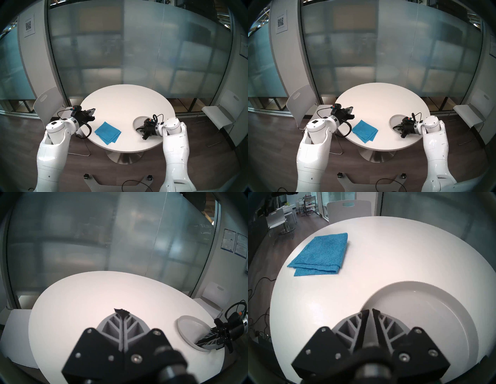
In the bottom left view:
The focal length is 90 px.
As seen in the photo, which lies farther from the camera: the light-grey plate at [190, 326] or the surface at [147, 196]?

surface at [147, 196]

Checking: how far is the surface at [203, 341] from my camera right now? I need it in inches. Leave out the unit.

9.9

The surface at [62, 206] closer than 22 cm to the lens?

no

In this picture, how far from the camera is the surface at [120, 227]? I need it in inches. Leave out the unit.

30.8

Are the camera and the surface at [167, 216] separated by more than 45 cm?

yes

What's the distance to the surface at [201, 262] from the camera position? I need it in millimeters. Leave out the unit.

1485

